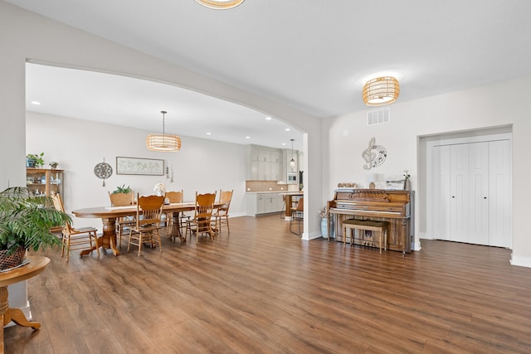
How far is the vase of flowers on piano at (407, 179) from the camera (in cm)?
460.2
